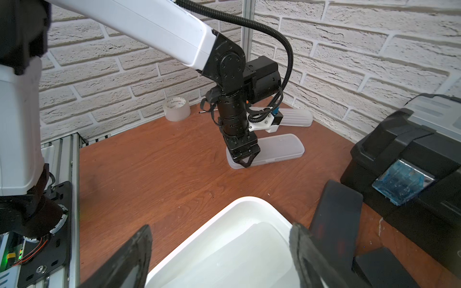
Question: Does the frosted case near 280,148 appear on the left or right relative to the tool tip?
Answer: right

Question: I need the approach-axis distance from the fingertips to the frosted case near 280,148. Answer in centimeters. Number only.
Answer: 35.0

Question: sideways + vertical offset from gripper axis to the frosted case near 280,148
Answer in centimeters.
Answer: right 16.5, down 13.8

